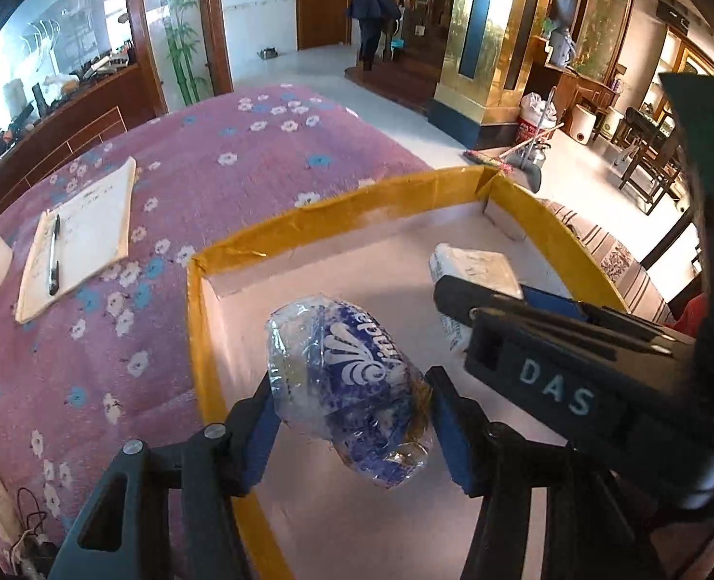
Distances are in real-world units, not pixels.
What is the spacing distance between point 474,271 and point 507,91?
6.694ft

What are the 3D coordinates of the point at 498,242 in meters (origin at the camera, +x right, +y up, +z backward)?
(0.108, 0.037, -0.206)

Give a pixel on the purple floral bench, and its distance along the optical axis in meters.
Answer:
(164, 172), 0.272 meters

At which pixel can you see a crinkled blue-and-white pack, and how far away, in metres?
[348, 394], 0.089 metres

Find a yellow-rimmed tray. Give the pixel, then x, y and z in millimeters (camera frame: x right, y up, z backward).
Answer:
(337, 206), at (-12, 51, -177)

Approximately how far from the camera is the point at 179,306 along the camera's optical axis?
182 mm

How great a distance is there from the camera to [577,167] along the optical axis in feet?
6.208

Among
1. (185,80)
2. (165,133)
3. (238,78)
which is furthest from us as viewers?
(238,78)

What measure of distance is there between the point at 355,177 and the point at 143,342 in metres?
0.224

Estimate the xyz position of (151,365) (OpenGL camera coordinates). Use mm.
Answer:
(-135, -49, -156)

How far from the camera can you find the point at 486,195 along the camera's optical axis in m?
0.209

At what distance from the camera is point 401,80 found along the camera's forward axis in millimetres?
2157

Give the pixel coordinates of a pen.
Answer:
[53, 254]

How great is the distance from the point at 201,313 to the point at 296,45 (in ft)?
15.977

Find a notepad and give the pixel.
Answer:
(83, 235)

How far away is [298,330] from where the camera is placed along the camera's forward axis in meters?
0.100

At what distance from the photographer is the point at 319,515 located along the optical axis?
0.115 m

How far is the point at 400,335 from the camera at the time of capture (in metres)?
0.169

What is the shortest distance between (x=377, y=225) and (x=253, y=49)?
4.509 metres

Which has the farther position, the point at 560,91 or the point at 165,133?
the point at 560,91

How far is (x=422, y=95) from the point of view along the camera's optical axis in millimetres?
1986

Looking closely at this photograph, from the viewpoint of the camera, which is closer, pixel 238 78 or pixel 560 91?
pixel 560 91
